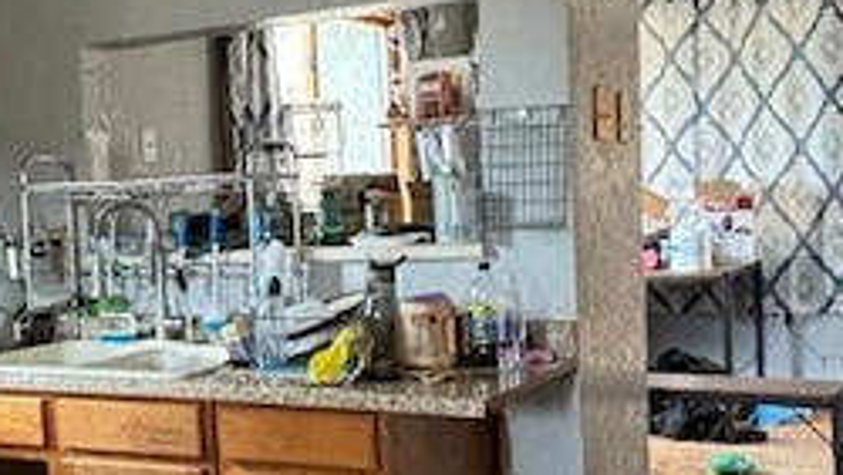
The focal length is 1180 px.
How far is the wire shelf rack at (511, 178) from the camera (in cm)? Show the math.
Edges: (519, 105), (519, 233)
True size ≈ 32.0 cm
Size in pixels = 233 - 105 = 128 px
Distance = focal length * true size / size in pixels = 1180 * 32.0 / 128 = 295.0 cm
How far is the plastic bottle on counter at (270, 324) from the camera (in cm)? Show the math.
Edges: (270, 275), (269, 374)
True size ≈ 24.9 cm
Size in pixels = sqrt((270 - 269)^2 + (374 - 275)^2) = 99 px
Distance = focal length * true size / size in pixels = 1180 * 24.9 / 99 = 296.8 cm
